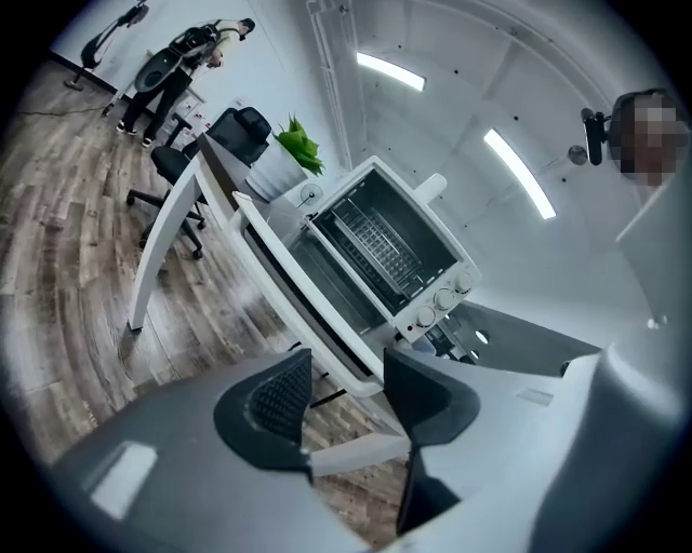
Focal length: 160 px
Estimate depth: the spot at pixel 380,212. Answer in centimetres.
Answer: ~39.6 cm
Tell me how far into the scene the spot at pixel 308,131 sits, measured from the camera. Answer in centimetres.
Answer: ~308.0 cm
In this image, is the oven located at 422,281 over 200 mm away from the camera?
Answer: yep
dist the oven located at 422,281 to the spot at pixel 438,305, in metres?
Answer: ~0.070 m
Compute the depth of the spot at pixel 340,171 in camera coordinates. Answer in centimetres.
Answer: ~507.3 cm
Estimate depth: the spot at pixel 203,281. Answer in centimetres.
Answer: ~85.6 cm
